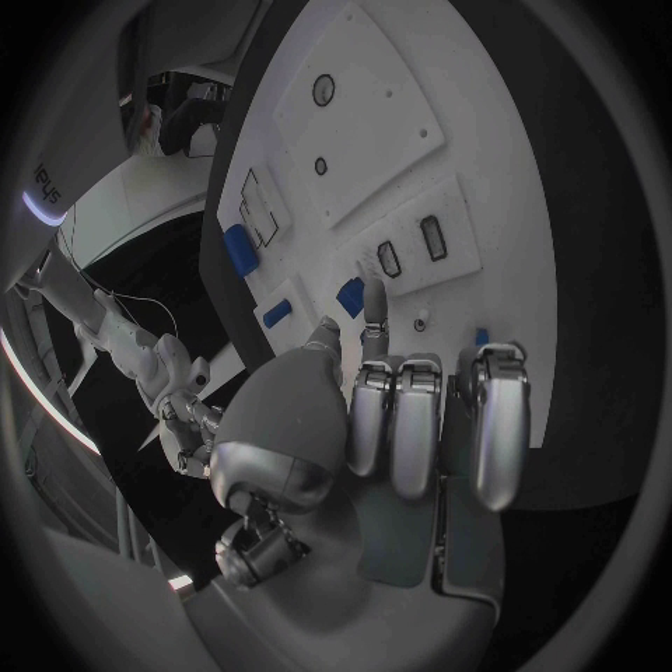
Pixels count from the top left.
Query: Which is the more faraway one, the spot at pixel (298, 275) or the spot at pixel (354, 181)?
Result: The spot at pixel (298, 275), by depth.
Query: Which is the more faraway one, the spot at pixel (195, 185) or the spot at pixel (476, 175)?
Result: The spot at pixel (195, 185), by depth.
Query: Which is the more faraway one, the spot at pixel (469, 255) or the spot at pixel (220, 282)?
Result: The spot at pixel (220, 282), by depth.
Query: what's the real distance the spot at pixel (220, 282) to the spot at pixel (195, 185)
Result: That's roughly 1567 mm.
